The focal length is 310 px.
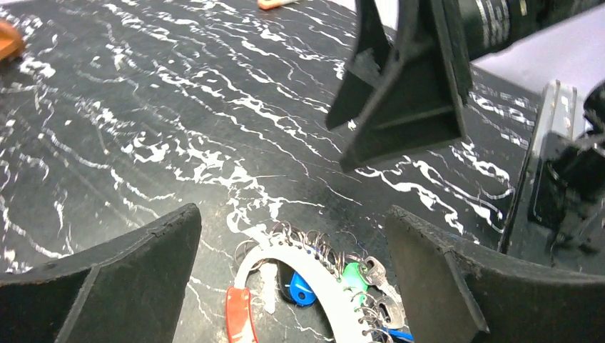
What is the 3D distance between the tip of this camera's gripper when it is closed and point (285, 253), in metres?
0.106

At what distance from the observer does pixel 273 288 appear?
0.775ft

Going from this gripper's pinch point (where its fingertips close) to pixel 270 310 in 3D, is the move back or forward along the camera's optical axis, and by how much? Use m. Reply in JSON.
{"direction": "forward", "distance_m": 0.076}

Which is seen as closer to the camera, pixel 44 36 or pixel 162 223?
pixel 162 223

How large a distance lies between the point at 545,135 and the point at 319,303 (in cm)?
42.9

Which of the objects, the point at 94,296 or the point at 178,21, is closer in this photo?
the point at 94,296

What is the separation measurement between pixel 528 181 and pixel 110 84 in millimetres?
517

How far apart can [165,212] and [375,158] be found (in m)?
0.179

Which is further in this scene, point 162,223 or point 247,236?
point 247,236

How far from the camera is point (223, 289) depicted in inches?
9.07

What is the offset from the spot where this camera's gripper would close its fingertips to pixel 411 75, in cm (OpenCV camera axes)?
(7.1, -7.7, 3.4)

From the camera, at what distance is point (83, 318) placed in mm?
68

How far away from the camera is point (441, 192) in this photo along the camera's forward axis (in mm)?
334

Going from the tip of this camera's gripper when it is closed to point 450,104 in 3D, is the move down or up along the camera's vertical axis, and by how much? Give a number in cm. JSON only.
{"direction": "up", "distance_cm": 5.9}

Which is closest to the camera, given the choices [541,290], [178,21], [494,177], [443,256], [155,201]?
[541,290]

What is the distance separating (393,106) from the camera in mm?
193

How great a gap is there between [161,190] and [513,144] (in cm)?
44.4

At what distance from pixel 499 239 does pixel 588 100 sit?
0.594 feet

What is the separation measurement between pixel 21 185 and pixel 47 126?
0.075m

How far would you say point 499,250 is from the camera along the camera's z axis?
0.299 m

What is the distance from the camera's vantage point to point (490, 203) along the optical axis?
336 mm

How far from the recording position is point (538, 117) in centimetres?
47.7

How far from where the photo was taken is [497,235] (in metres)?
0.307

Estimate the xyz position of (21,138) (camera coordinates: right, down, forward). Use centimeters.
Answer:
(-26.2, -3.5, 29.0)

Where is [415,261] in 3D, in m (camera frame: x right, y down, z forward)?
(0.043, 0.032, 0.111)

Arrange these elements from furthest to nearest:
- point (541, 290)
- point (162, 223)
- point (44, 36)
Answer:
point (44, 36)
point (162, 223)
point (541, 290)

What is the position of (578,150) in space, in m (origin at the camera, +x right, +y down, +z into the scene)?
(0.321, -0.027, 0.346)
